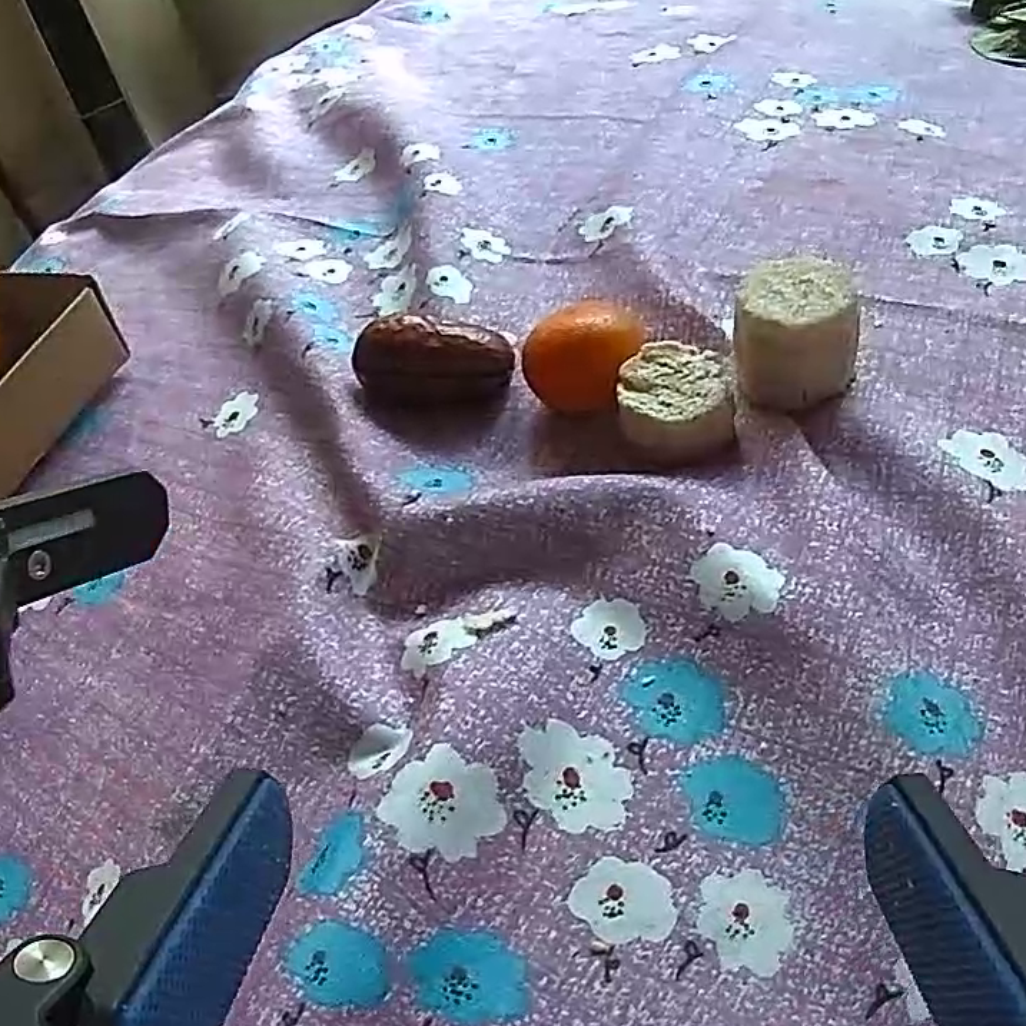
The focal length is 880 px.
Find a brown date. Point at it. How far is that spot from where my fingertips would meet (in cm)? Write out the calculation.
Where the fingertips would meet: at (582, 787), depth ≈ 12.9 cm
Brown date: at (432, 364), depth ≈ 25.1 cm
Ahead = object depth − fingertip depth = 25.1 − 12.9 = 12.2 cm
Right of the fingertips ≈ -4.3 cm
Down from the fingertips ≈ -8.9 cm
Distance = √(ahead² + right² + down²) = √(12.2² + (-4.3)² + (-8.9)²) = 15.7 cm
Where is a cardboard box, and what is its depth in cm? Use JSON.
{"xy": [57, 371], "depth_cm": 28.8}
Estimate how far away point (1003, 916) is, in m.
0.078
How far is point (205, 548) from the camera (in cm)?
25.0
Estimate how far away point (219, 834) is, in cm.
9.5
